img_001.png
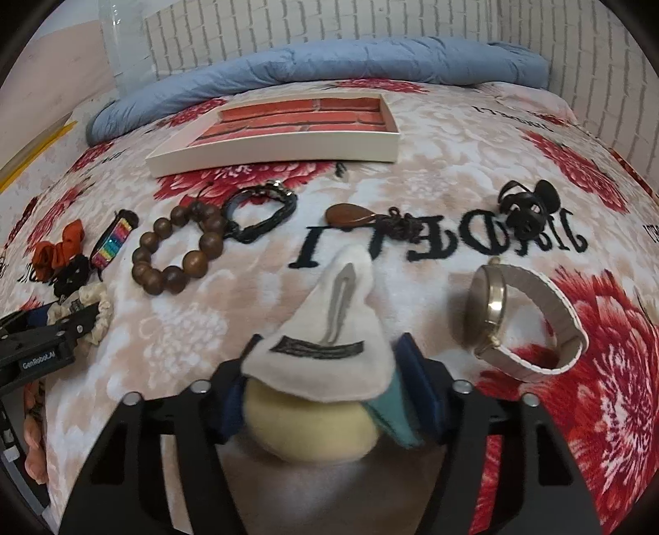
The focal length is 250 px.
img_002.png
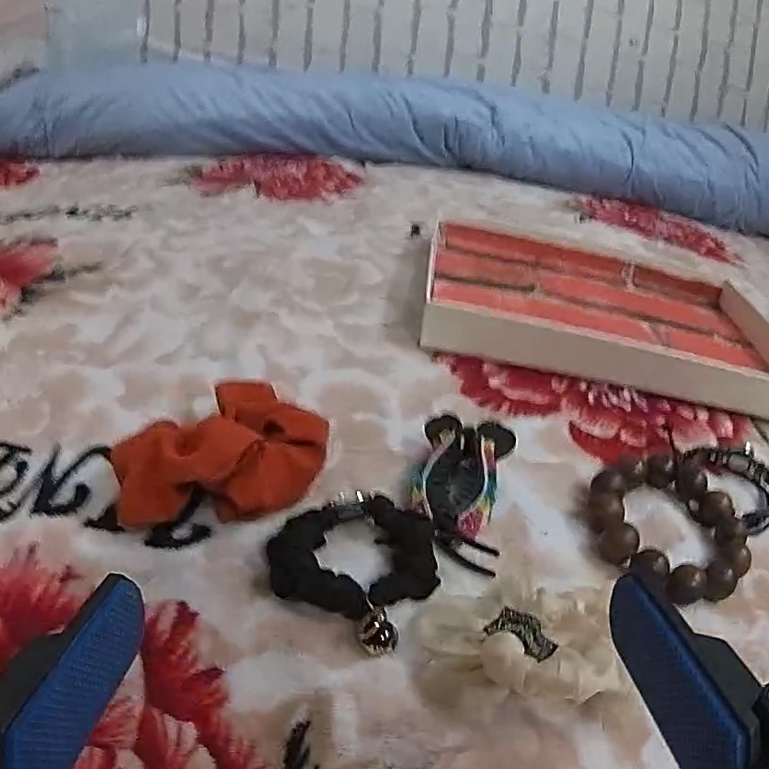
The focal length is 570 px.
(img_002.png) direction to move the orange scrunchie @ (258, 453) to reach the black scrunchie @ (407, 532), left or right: right
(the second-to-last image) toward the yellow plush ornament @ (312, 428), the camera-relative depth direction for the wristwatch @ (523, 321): closer
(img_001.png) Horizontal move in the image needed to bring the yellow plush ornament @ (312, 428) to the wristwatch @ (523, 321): right.
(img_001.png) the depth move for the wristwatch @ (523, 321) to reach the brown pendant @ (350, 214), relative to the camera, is farther
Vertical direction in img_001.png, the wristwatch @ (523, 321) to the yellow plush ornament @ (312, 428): down.
